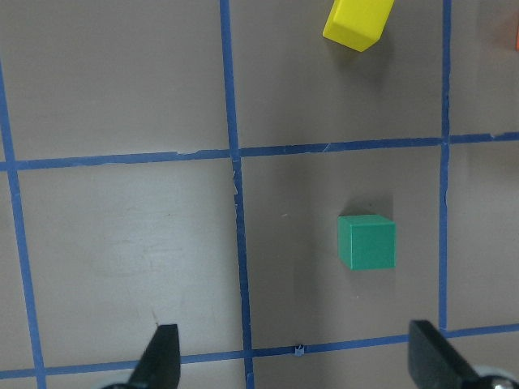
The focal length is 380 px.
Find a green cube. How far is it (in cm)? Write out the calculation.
Location: (366, 235)
Edge pixels: (338, 242), (395, 242)
Size in pixels = 395 - 338 = 57 px
Actual size ≈ 6.1 cm
Depth = focal length × actual size / size in pixels = 380 × 6.1 / 57 = 40.7 cm
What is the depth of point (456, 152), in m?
0.436
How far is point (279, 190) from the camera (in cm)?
42.6
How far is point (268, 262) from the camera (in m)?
0.437
